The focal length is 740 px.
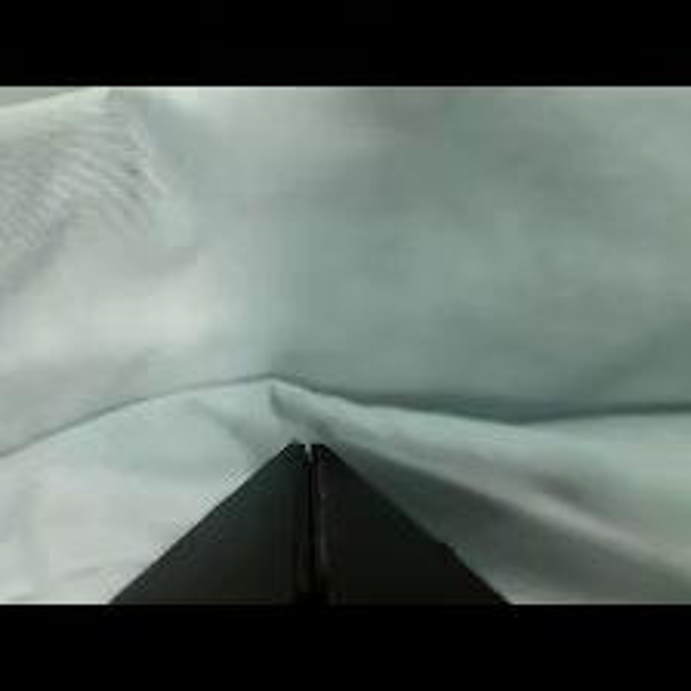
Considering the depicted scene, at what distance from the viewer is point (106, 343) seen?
0.178 m

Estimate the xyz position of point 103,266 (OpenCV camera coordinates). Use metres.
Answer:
(-0.051, -0.021, 0.172)

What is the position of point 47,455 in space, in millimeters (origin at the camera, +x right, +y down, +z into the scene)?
(-66, 24, 180)

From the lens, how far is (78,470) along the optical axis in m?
0.186

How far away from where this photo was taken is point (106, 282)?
0.174 meters

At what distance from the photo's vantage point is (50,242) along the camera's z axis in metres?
0.161

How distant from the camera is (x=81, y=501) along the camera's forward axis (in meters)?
0.188

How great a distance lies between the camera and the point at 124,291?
0.178m

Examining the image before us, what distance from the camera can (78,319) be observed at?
0.171m

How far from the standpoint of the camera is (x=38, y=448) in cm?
17.8

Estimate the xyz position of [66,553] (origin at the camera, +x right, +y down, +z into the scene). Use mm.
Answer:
(-65, 50, 189)

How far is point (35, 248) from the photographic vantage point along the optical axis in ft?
0.522
